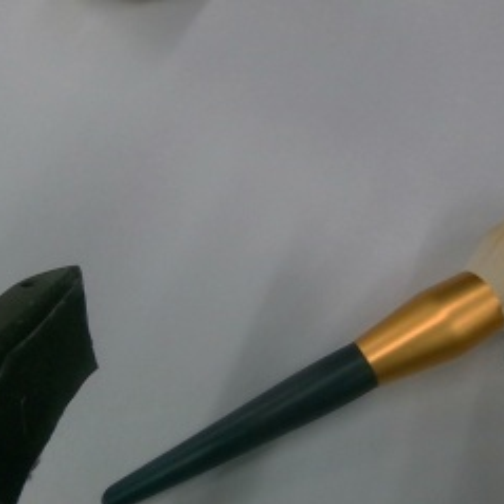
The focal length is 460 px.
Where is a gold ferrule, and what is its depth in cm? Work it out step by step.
Pixel: (450, 317)
Opposite edges: (371, 364), (493, 292)
Size in pixels = sqrt((493 - 371)**2 + (364 - 292)**2) = 142 px
True size ~ 4.5 cm
Depth = focal length * true size / size in pixels = 460 * 4.5 / 142 = 14.6 cm
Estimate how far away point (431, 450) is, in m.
0.154
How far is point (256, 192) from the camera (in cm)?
19.8
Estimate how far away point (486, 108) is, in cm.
20.6
